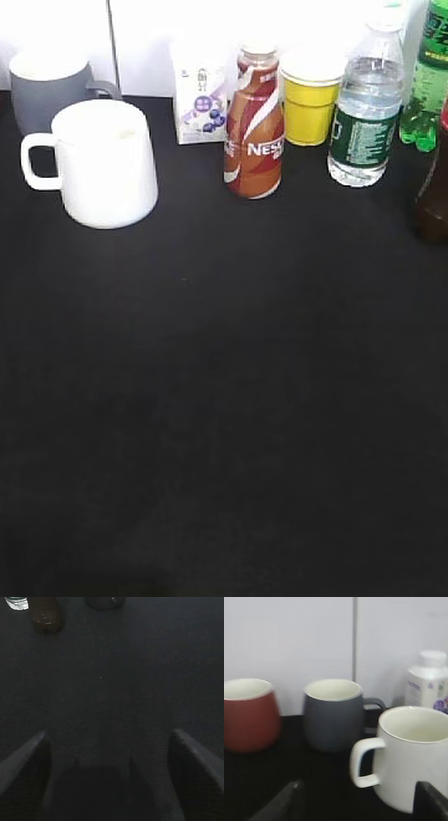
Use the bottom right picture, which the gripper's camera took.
I need the approach-axis distance from the fingertips to the grey mug at [335, 714]. Use inches. Tell me briefly.
Answer: Estimated 9.6in.
Along the gripper's pointing direction, how far is the fingertip plane from the reddish-brown mug at [243, 714] (inches)? Tell me briefly.
Answer: It's 9.7in.
How far in front of the tool tip does the white carton at [429, 680] sit along the gripper's pointing direction, ignoring sideways offset (inches)? Tell me briefly.
Answer: Around 12.1in forward.
Quick one: is the reddish-brown mug at [243, 714] leftward of the tool tip? Return a boolean.
Answer: True
How far should you strafe to line up with the grey mug at [335, 714] (inches)? Tell me briefly.
Answer: 1.0in left, roughly.
The gripper must shift which way to line up with the white carton at [429, 680], left or right? Tell me briefly.
Answer: Should be right.
